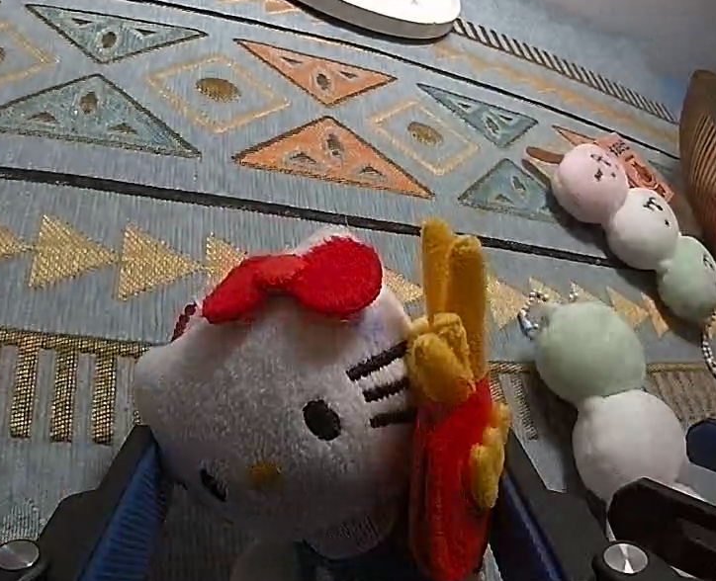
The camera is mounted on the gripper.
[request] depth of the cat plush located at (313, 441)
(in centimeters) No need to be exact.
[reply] 9 centimeters
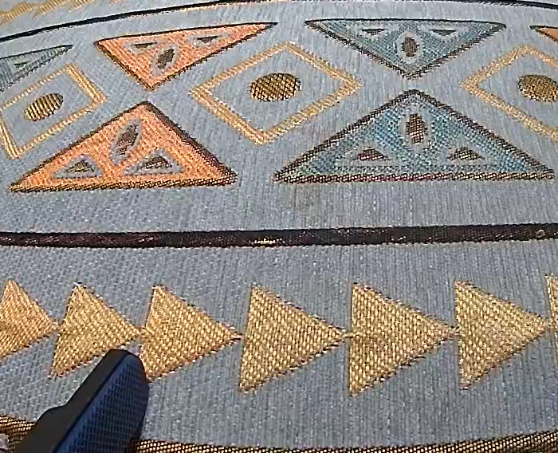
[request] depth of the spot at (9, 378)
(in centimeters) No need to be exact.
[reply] 12 centimeters
